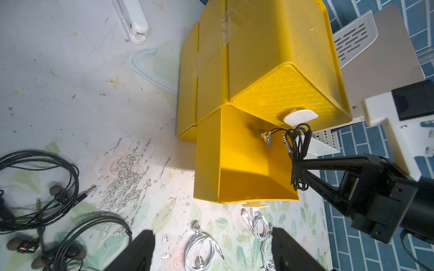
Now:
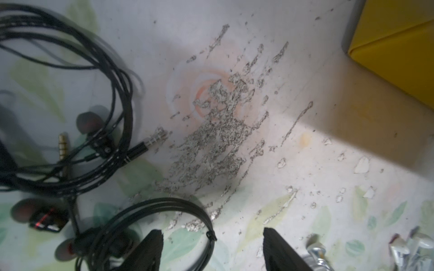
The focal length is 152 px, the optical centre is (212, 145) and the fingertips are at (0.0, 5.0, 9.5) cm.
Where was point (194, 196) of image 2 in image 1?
[116, 214]
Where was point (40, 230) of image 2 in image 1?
[23, 253]
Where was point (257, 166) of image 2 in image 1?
[149, 191]
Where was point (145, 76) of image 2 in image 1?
[83, 164]
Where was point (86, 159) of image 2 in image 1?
[54, 206]
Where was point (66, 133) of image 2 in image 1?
[39, 198]
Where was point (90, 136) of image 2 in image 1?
[57, 195]
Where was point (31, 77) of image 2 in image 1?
[23, 176]
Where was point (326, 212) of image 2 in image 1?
[196, 206]
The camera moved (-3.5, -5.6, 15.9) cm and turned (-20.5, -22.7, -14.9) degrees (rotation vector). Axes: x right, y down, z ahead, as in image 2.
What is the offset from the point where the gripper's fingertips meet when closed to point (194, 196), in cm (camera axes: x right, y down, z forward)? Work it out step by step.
Match in image 1: (116, 214)
Lens distortion: small, but non-square pixels can throw off triangulation
Estimated depth ~ 11.1 cm
Right of the camera ~ -1.3 cm
Down from the camera ~ 3.5 cm
From the fingertips = (right, down, depth) - fingertips = (-1.3, 3.5, 11.1) - (0.0, 5.0, 9.5) = (-1.3, -1.5, 1.6) cm
Between the fingers? no
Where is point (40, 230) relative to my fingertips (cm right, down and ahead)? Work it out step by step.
Match in image 1: (23, 253)
Lens distortion: small
Without the rotation = (23, 253) rotated by (20.5, 22.7, 14.9) degrees = (132, 142)
Disparity in x = 132 - 40 = 92 px
Pixels from centre = 132 - 212 = -80 px
Depth = (focal length * move right - pixels from centre * move ahead) / disparity = (152 * (-3.5) - (-80) * 15.9) / 92 = (-532 - (-1272)) / 92 = 740 / 92 = 8.0 cm
Right of the camera ~ -9.1 cm
Down from the camera ~ 4.2 cm
From the fingertips = (right, down, depth) - fingertips = (-9.1, 4.2, 8.0) - (0.0, 5.0, 9.5) = (-9.1, -0.8, -1.5) cm
Between the fingers? no
